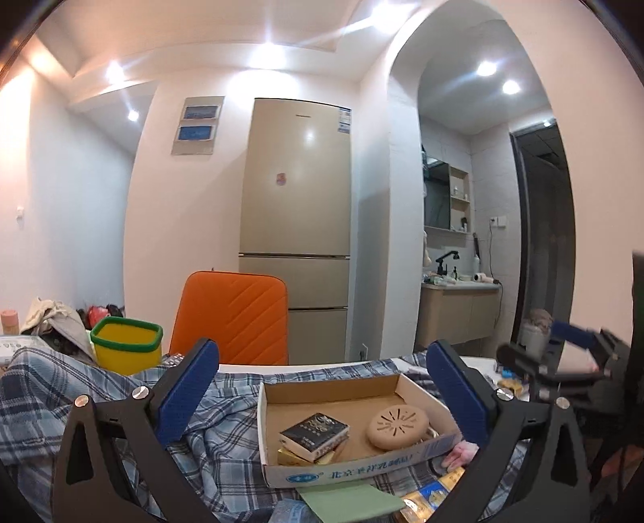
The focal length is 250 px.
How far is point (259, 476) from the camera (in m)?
0.188
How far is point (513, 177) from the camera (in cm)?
152.3
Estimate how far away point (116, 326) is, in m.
0.346
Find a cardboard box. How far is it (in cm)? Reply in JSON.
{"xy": [342, 475], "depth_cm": 18.3}
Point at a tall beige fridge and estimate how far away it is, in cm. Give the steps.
Pixel: (296, 225)
Edge pixels: (240, 229), (349, 232)
Apparent size = sqrt((349 - 240)^2 + (232 - 229)^2) = 109 px
Actual size ≈ 51.4 cm
Distance = focal length * actual size / apparent size = 250 * 51.4 / 109 = 117.9 cm
